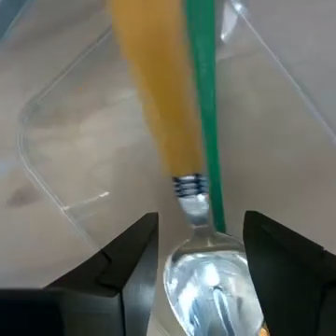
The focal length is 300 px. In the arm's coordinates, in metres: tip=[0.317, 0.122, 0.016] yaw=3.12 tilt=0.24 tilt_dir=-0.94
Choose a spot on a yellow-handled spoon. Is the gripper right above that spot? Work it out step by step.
Yellow-handled spoon: pixel (153, 93)
Where the gripper would land: (205, 209)
Error right in the picture ≈ -0.021 m
Error up in the picture ≈ 0.049 m
Picture right, in the arm's axes = (cos(yaw), sin(yaw)) = (cos(3.12), sin(3.12)) = (-1.000, 0.022)
Picture up, in the arm's axes = (-sin(yaw), cos(yaw)) = (-0.022, -1.000)
Move = error right * picture right + error up * picture up = -0.021 * (-1.000, 0.022) + 0.049 * (-0.022, -1.000) = (0.020, -0.049) m
New position = tip + move = (0.317, 0.122) + (0.020, -0.049) = (0.337, 0.073) m
Distance to move = sqrt(0.020^2 + (-0.049)^2) = 0.053 m
Lined up (within 0.02 m)? 0.053 >= 0.02, so no
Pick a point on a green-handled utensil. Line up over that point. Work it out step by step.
Green-handled utensil: pixel (201, 76)
Where the gripper would land: (205, 209)
Error right in the picture ≈ -0.002 m
Error up in the picture ≈ 0.056 m
Picture right, in the arm's axes = (cos(yaw), sin(yaw)) = (cos(3.12), sin(3.12)) = (-1.000, 0.022)
Picture up, in the arm's axes = (-sin(yaw), cos(yaw)) = (-0.022, -1.000)
Move = error right * picture right + error up * picture up = -0.002 * (-1.000, 0.022) + 0.056 * (-0.022, -1.000) = (0.001, -0.056) m
New position = tip + move = (0.317, 0.122) + (0.001, -0.056) = (0.318, 0.066) m
Distance to move = sqrt(0.001^2 + (-0.056)^2) = 0.056 m
Already lined up (within 0.02 m)? 0.056 >= 0.02, so no
